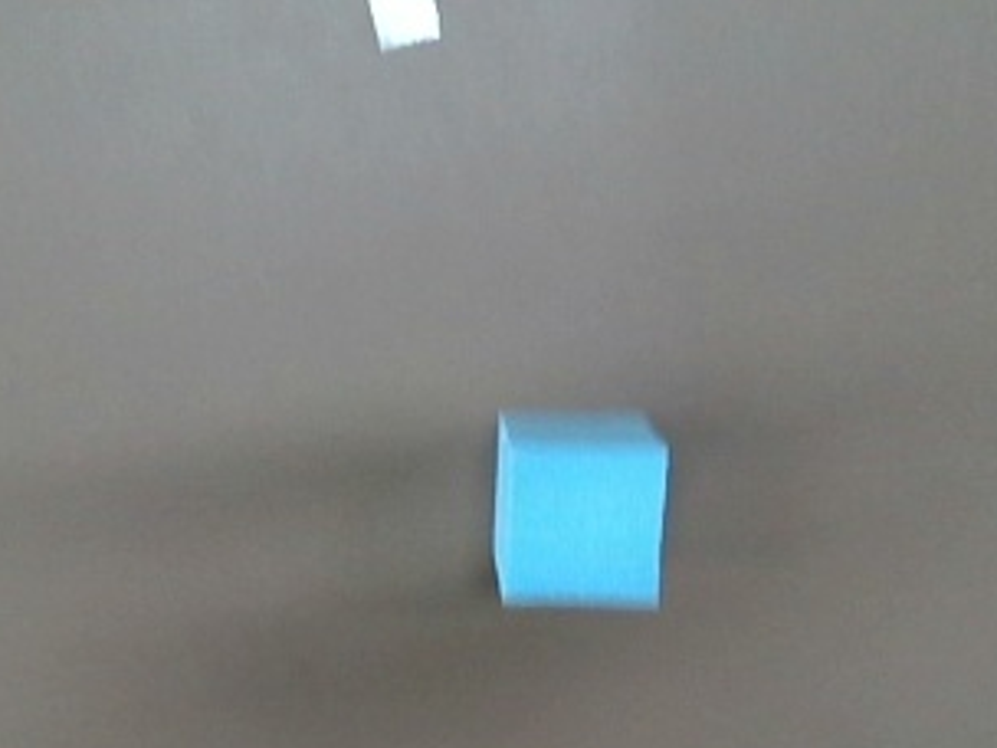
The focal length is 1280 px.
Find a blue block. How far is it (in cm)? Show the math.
Pixel: (582, 477)
Opposite edges: (496, 511), (664, 511)
Size in the image = 664 − 496 = 168 px
Physical size ≈ 6.1 cm
Depth = focal length × physical size / size in the image = 1280 × 6.1 / 168 = 46.5 cm
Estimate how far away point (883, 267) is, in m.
0.49
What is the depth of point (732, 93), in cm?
48.0
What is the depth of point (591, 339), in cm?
50.3
